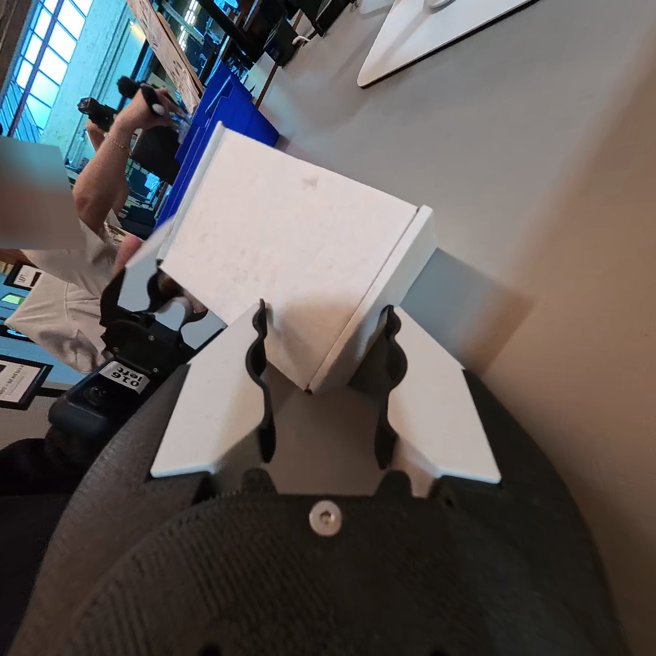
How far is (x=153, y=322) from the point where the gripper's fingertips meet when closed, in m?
0.20

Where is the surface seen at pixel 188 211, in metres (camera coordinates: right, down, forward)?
(-0.100, -0.084, 0.197)

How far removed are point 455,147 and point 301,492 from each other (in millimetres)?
254

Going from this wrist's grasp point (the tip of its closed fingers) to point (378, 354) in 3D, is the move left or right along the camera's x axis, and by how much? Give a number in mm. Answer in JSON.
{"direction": "right", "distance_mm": 32}

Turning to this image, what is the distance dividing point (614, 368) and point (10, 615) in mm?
392

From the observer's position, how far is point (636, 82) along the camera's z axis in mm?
119

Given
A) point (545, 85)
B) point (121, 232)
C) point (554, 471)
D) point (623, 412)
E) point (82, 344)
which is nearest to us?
point (554, 471)

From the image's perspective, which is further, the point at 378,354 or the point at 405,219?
the point at 378,354

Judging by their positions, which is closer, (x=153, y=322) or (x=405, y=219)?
(x=405, y=219)

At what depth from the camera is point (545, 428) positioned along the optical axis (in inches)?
4.14

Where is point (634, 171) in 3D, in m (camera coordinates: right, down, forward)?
(0.123, -0.063, 0.110)

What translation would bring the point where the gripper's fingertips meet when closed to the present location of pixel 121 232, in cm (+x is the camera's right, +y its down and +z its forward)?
(-59.9, -26.3, 64.7)

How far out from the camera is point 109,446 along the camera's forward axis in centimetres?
6.6

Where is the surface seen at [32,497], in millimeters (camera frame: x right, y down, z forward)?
(-306, 176, 285)

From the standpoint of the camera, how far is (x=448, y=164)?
183mm

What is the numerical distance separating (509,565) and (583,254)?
0.406ft

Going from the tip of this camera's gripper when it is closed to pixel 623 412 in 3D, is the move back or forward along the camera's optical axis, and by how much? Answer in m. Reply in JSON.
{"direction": "back", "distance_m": 0.060}

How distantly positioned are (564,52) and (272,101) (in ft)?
2.12

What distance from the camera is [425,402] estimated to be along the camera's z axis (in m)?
0.08

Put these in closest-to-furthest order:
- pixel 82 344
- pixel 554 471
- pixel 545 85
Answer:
pixel 554 471 < pixel 545 85 < pixel 82 344

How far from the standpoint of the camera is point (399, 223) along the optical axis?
0.13 metres

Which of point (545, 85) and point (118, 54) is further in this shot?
point (118, 54)

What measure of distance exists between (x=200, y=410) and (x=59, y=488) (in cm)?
38.9

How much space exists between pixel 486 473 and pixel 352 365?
10.1 cm

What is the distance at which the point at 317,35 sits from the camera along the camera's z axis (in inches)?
20.40

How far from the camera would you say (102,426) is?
209mm

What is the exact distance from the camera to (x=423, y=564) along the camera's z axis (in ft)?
0.14
